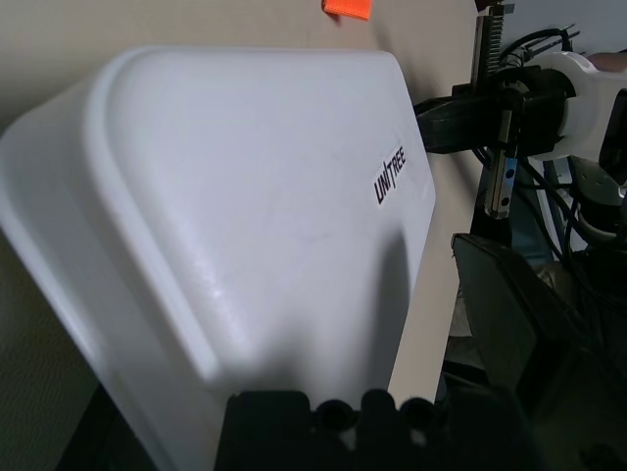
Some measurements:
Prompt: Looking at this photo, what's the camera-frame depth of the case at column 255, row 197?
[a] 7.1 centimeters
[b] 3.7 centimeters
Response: a

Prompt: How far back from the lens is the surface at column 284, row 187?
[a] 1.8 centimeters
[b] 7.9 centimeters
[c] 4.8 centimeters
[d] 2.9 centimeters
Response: b

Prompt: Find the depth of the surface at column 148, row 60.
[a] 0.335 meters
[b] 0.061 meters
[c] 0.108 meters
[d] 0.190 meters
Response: b

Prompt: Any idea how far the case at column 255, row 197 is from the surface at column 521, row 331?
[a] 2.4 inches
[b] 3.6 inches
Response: a

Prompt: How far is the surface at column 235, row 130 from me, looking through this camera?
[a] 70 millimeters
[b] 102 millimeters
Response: a

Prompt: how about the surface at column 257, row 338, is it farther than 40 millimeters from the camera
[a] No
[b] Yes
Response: b

